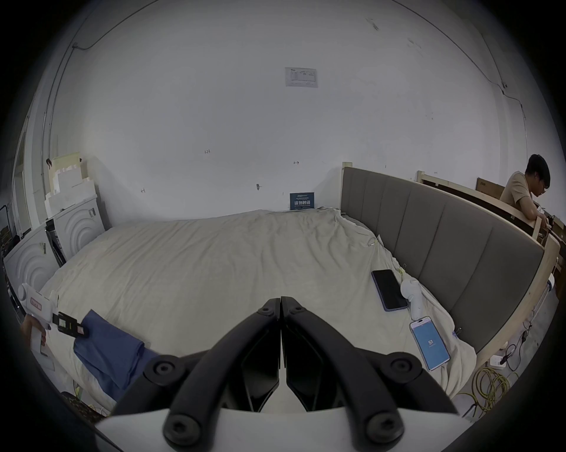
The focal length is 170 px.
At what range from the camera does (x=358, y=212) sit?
853 millimetres

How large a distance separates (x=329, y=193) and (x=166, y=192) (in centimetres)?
125.7

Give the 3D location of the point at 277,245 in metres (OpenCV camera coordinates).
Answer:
(-0.025, 0.081, 0.722)

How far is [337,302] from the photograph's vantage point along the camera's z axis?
0.42m

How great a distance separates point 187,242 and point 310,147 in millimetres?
975

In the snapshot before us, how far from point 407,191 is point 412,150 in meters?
1.08

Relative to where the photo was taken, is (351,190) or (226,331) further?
(351,190)

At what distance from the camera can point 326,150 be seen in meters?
1.08

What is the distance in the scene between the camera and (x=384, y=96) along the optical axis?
904mm

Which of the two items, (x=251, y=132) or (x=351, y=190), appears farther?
(x=251, y=132)

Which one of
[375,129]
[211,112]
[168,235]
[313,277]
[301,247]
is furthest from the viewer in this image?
[375,129]

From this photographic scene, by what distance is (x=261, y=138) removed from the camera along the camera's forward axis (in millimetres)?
1019

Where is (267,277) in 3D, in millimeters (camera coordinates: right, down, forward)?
(-52, 168, 539)

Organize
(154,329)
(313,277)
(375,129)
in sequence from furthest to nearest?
(375,129), (313,277), (154,329)

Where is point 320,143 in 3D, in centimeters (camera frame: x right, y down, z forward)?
(25.7, -58.2, 105.9)

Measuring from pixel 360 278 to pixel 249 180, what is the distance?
0.94m

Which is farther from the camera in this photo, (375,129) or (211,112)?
(375,129)

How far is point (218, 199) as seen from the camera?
1154 millimetres

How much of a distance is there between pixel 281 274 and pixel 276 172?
0.79m

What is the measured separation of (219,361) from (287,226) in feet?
2.81

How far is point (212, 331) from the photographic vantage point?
34.9 centimetres

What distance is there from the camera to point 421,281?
398 millimetres

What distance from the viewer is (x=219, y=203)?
1.16 meters
